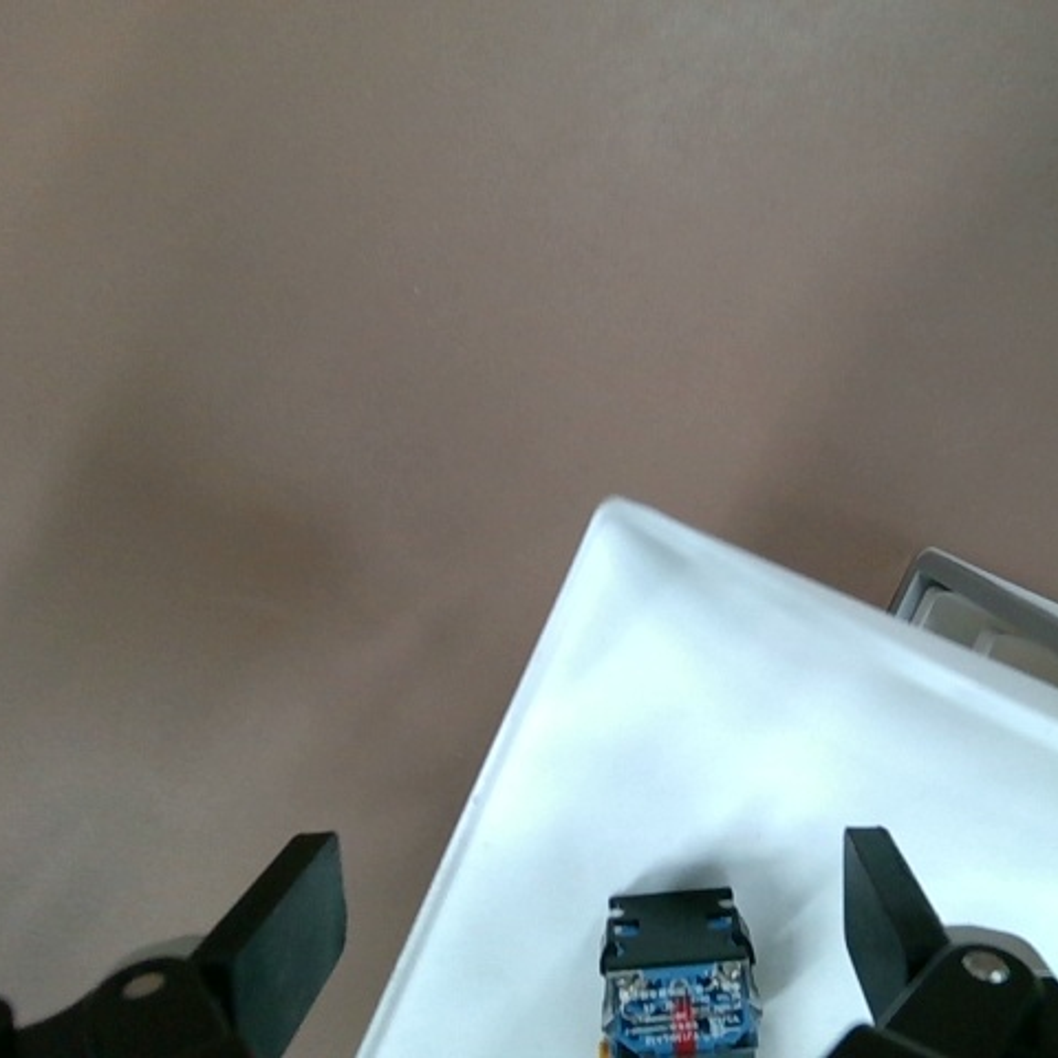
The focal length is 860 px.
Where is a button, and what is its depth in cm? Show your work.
Pixel: (684, 988)
Endpoints: (602, 973), (752, 973)
Apparent size = 752 - 602 = 150 px
Physical size ~ 3.5 cm
Depth = focal length * physical size / apparent size = 860 * 3.5 / 150 = 20.1 cm
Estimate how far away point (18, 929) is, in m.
0.45
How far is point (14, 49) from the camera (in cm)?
36.4
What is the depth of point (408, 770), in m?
0.43
